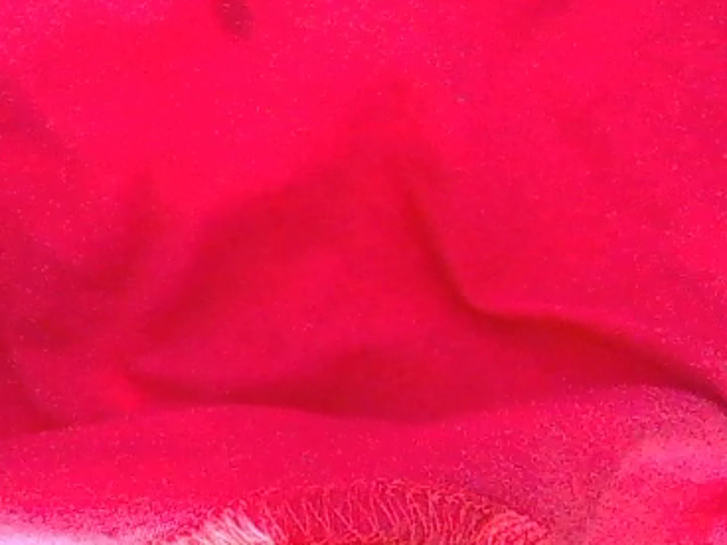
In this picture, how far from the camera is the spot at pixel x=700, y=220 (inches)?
6.4 inches.

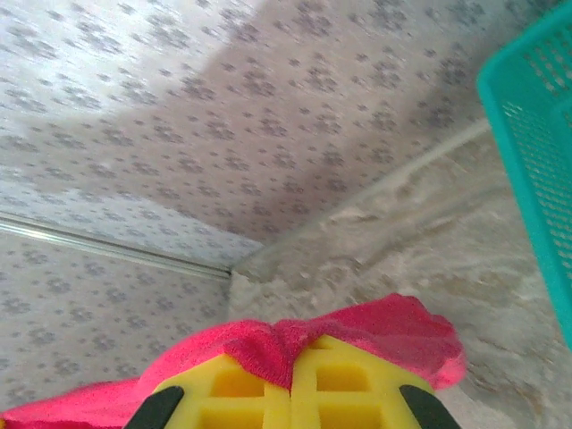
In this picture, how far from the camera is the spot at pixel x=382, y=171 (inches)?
25.7 inches.

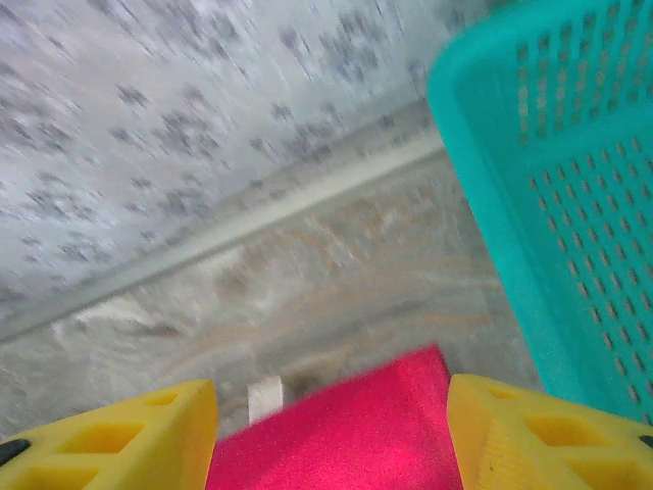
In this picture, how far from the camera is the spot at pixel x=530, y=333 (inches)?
6.1 inches.

